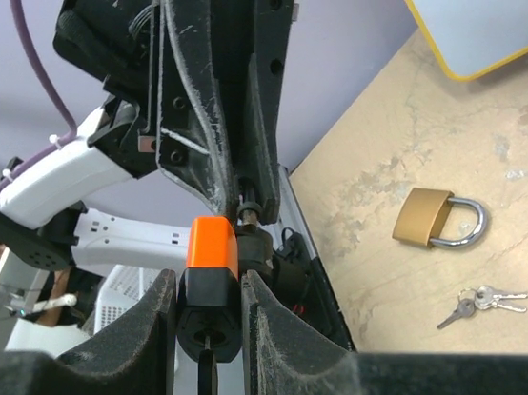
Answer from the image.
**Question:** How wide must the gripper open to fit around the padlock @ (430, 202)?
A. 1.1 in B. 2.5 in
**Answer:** B. 2.5 in

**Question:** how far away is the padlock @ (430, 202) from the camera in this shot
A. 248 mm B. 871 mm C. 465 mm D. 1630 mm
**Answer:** C. 465 mm

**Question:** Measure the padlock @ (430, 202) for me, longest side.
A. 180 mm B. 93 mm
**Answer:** B. 93 mm

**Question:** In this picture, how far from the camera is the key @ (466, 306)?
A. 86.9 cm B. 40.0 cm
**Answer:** B. 40.0 cm

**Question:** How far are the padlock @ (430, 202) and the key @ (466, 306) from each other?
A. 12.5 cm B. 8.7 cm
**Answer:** A. 12.5 cm

